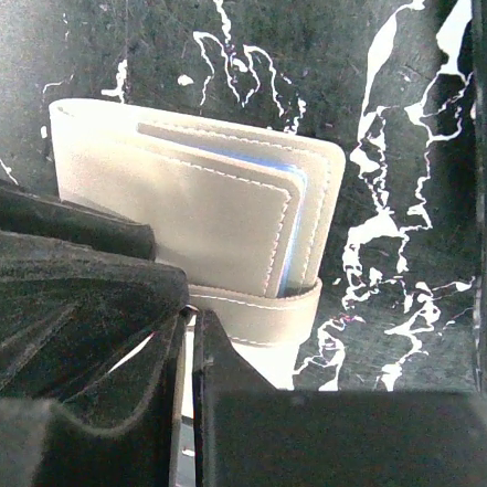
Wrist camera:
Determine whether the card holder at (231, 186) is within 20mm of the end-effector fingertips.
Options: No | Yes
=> No
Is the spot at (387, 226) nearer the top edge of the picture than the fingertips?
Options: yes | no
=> yes
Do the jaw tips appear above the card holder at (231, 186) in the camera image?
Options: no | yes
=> no
